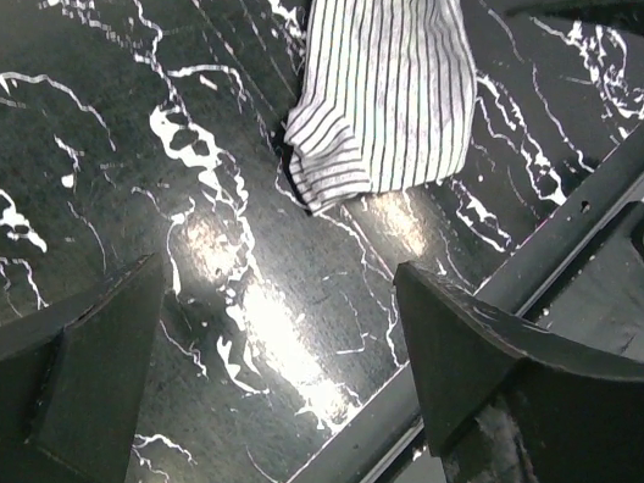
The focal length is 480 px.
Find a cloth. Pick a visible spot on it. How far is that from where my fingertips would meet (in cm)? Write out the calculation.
Where the fingertips would meet: at (282, 272), depth ≈ 14.9 cm
Cloth: at (379, 121), depth ≈ 26.6 cm
Ahead = object depth - fingertip depth = 26.6 - 14.9 = 11.7 cm
Right of the fingertips ≈ 5.3 cm
Down from the fingertips ≈ -6.9 cm
Total distance = √(ahead² + right² + down²) = √(11.7² + 5.3² + (-6.9)²) = 14.6 cm
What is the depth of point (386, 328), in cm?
27.9
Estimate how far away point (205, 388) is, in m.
0.246
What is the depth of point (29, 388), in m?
0.070
